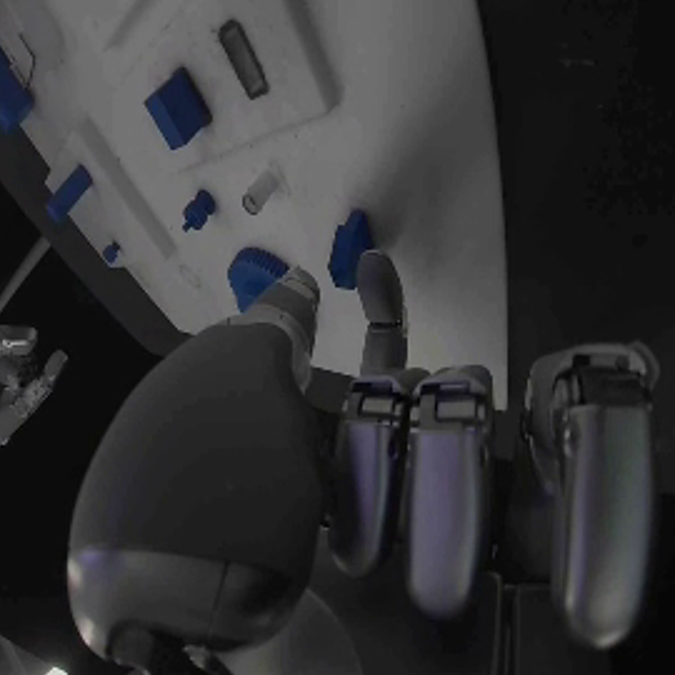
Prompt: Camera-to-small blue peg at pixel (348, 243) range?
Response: About 13.5 centimeters.

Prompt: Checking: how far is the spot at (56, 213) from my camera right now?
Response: About 18.9 centimeters.

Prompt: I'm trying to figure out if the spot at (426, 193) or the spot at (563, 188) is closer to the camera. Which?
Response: The spot at (563, 188).

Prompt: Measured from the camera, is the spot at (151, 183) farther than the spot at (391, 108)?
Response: Yep.

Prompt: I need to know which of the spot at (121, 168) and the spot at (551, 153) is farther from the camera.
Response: The spot at (121, 168).

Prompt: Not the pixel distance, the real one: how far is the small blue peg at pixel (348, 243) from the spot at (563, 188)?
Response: About 8.3 centimeters.

